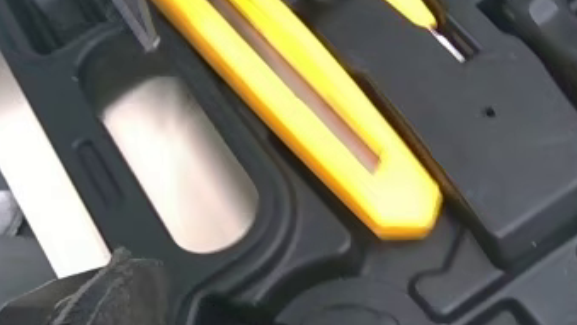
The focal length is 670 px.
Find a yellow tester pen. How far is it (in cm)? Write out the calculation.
Location: (371, 171)
Edge pixels: (247, 103), (317, 41)
Apparent size = sqrt((317 - 247)^2 + (103 - 41)^2) = 94 px
Physical size ≈ 2.6 cm
Depth = focal length * physical size / apparent size = 670 * 2.6 / 94 = 18.5 cm
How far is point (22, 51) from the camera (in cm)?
19.9
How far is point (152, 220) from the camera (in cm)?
17.1
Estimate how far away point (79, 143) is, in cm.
18.3
